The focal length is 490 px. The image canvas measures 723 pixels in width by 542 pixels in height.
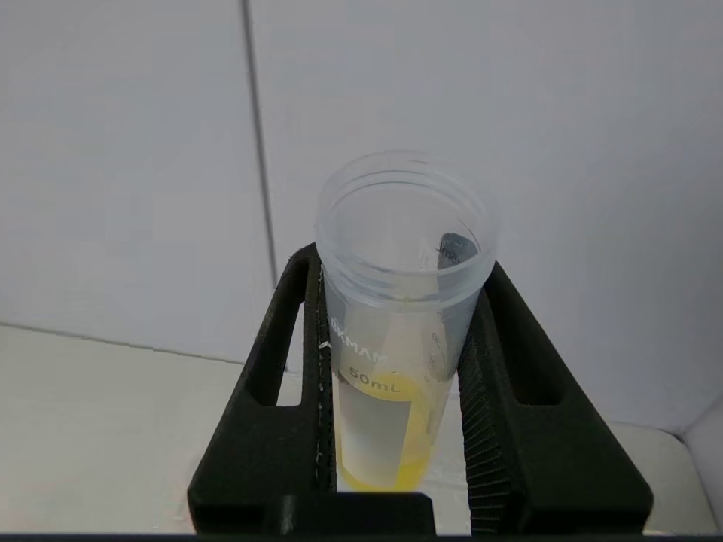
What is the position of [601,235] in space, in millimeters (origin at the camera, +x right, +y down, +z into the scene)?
(159, -24, 329)

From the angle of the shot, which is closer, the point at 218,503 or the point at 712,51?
the point at 218,503

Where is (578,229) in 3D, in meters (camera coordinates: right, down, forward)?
(0.144, -0.027, 0.329)

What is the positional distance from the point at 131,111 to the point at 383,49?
0.170 meters

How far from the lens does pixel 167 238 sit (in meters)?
0.395

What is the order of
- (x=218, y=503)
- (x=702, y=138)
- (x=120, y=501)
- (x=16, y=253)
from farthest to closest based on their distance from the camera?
(x=16, y=253), (x=120, y=501), (x=702, y=138), (x=218, y=503)

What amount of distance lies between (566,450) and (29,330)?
598 mm

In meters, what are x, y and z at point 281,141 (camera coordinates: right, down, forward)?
(-0.052, -0.083, 0.314)

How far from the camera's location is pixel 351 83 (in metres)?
0.280

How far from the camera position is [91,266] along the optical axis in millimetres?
437

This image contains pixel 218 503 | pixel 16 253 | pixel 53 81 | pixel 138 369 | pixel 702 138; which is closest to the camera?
pixel 218 503

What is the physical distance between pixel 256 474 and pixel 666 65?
273 millimetres

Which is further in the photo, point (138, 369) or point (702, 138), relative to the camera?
point (138, 369)

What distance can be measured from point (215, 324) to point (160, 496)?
0.158m

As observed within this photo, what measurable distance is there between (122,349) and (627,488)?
53.0 cm

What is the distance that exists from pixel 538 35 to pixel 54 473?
503mm

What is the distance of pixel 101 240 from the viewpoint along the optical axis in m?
0.409

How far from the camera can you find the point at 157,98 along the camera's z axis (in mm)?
306

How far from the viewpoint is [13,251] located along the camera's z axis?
1.439 ft

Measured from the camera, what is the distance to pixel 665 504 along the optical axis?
0.436 m

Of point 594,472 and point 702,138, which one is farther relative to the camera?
point 702,138

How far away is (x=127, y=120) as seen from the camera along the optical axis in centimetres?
32.0

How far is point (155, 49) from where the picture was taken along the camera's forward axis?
282 mm
